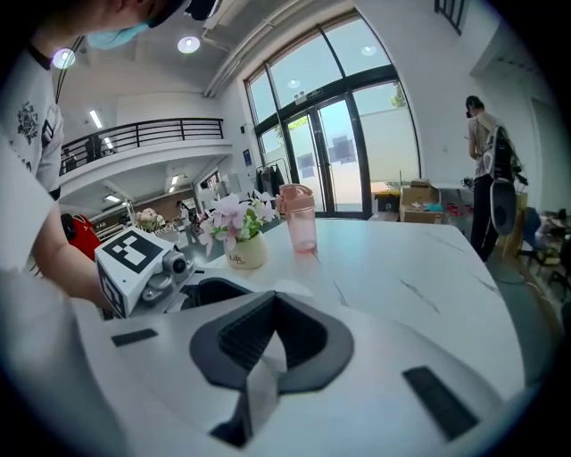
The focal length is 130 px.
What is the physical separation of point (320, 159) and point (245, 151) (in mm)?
2211

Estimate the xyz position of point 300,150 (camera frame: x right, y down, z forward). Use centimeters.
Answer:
(49.6, -177.0, 277.1)

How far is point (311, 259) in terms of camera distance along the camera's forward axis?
0.339 m

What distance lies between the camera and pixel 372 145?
1.841m

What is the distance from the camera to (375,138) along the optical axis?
5.779ft

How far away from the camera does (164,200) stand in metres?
4.666

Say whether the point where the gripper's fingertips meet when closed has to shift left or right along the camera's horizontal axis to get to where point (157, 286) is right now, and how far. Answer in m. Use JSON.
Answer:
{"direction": "left", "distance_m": 0.120}

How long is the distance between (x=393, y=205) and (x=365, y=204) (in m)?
0.627

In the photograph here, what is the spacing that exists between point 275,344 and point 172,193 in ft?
22.244

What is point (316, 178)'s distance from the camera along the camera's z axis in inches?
109.49

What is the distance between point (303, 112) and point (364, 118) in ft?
4.147

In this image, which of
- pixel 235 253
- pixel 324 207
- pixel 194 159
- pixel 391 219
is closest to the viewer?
pixel 235 253

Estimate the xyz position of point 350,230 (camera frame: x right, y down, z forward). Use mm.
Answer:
(250, 7, 435)

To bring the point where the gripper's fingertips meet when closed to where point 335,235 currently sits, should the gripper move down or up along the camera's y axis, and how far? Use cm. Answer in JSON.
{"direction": "up", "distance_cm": 3.1}

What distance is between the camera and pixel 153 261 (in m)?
0.117

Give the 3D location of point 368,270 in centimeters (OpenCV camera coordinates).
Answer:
(18.6, 8.7, 24.3)

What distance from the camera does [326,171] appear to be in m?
2.580

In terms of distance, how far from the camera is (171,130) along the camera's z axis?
267.3 cm

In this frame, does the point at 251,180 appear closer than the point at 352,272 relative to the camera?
No

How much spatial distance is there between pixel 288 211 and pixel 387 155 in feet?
8.485

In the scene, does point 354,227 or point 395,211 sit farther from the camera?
point 395,211

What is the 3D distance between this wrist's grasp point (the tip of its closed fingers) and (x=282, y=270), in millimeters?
224

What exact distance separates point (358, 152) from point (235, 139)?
11.437ft

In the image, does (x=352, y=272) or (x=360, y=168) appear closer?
(x=352, y=272)

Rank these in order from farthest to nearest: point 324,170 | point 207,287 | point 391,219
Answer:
point 324,170, point 391,219, point 207,287

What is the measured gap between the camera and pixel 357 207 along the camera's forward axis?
2.449 meters

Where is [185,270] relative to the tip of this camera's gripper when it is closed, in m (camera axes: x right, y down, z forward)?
(-0.109, -0.002, 0.039)
